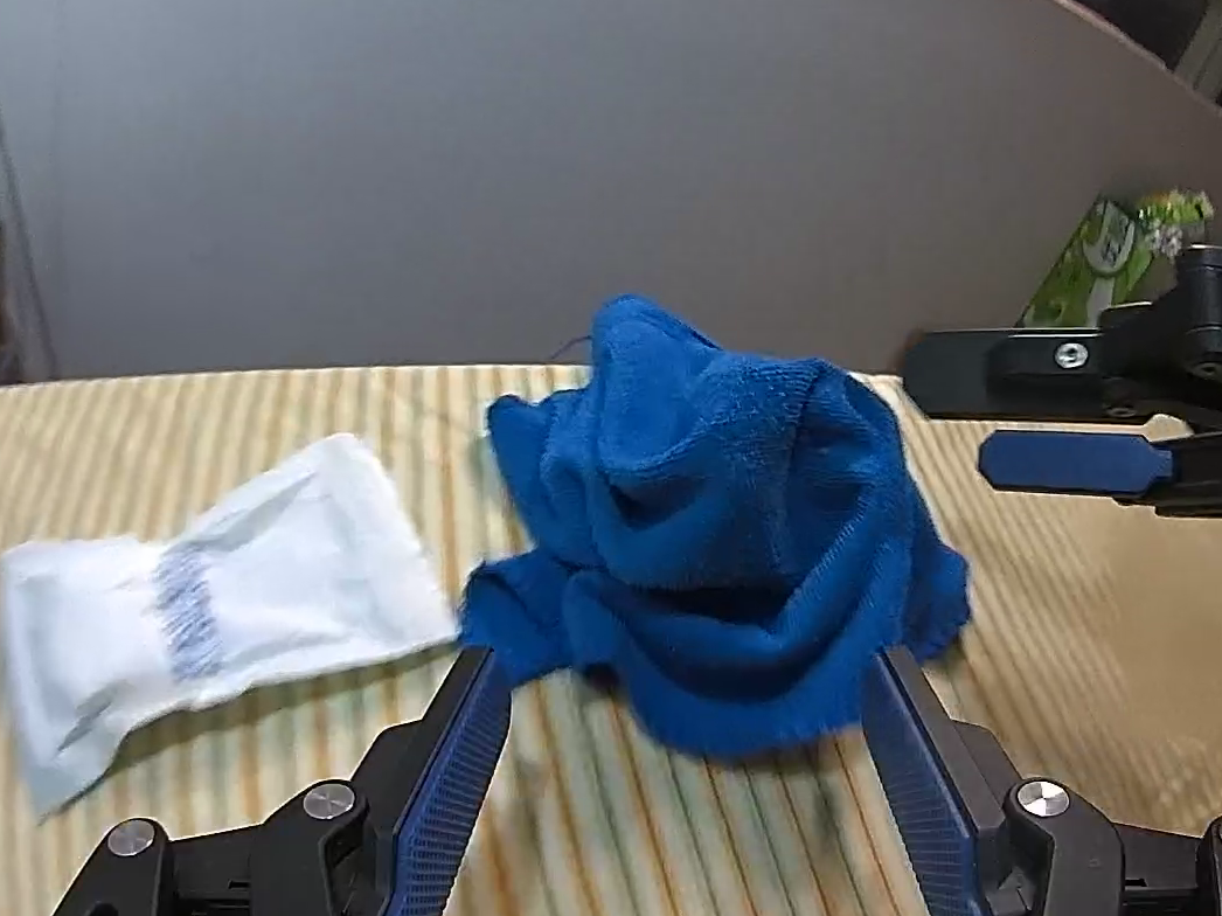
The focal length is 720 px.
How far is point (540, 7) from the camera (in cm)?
43.7
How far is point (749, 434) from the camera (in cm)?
16.0
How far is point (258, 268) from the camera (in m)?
0.519
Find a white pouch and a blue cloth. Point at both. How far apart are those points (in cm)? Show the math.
White pouch: pixel (306, 573), depth: about 16.5 cm
Blue cloth: pixel (729, 520), depth: about 15.9 cm
Difference in the image plane: about 10.8 cm
Depth difference = 16.5 - 15.9 = 0.6 cm
Total distance = sqrt(difference in the image plane^2 + depth difference^2) = sqrt(10.8^2 + 0.6^2) = 10.8 cm
